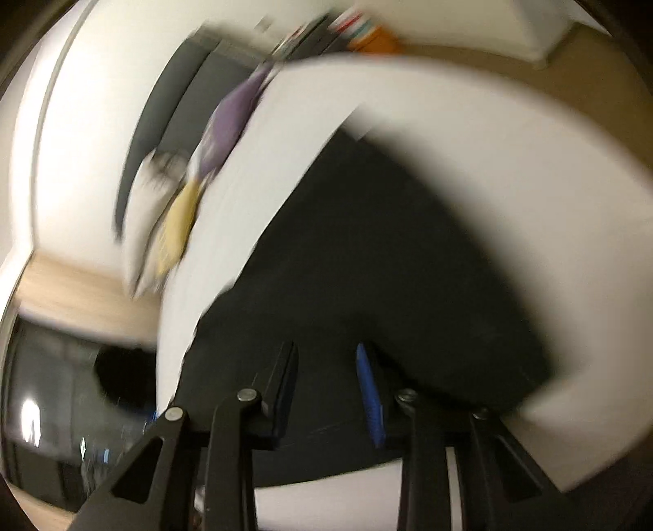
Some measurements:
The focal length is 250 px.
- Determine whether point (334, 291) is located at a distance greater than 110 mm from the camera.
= yes
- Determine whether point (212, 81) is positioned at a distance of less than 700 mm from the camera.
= no
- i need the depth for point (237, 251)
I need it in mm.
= 394
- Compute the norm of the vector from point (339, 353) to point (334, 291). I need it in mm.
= 44
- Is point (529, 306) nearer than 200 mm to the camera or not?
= yes
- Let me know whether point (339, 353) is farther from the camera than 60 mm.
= yes
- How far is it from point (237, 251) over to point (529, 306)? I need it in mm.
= 394
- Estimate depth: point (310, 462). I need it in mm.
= 142
